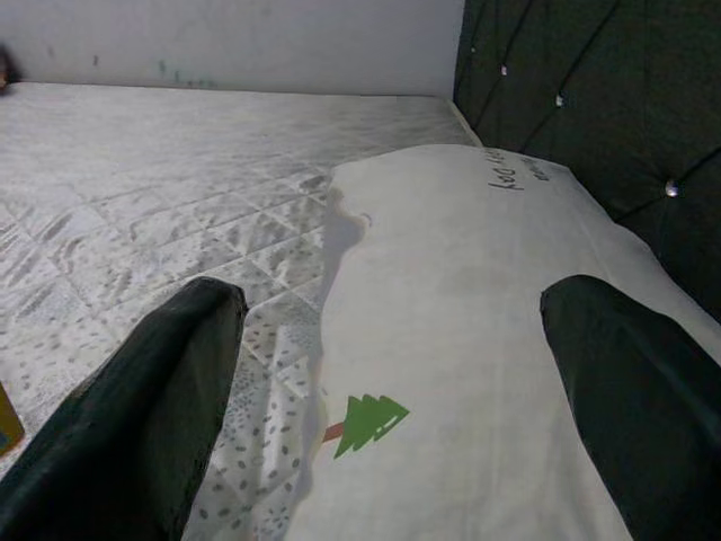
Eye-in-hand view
- the surface at column 279, row 131 z distance from camera: 104.7 centimetres
- the surface at column 317, row 283 z distance from camera: 59.1 centimetres
- the surface at column 295, row 360 z distance from camera: 48.4 centimetres
- the surface at column 555, row 425 z distance from camera: 23.8 centimetres
- the surface at column 559, row 516 z distance from camera: 21.3 centimetres
